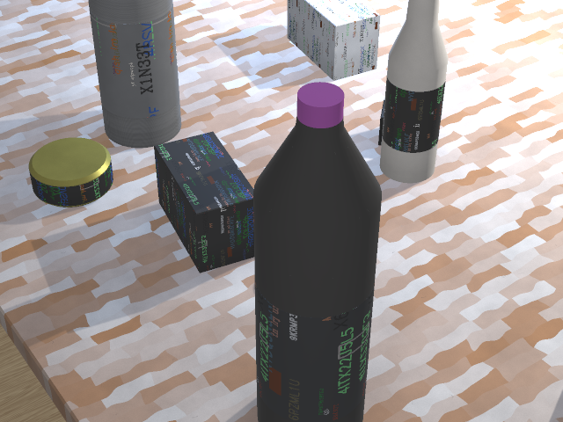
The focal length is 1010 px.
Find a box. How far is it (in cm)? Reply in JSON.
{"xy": [335, 34], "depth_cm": 120.2}
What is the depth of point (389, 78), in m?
1.02
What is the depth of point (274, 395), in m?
0.77
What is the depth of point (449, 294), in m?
0.95
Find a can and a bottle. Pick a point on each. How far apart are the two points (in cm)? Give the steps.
Can: pixel (71, 172), depth ≈ 103.6 cm
Bottle: pixel (315, 267), depth ≈ 67.6 cm
Gap in the image plane ≈ 25.0 cm
Depth gap = 103.6 - 67.6 = 36.0 cm
Straight-line distance = √(gap in the image plane² + depth gap²) = √(25.0² + 36.0²) = 43.8 cm
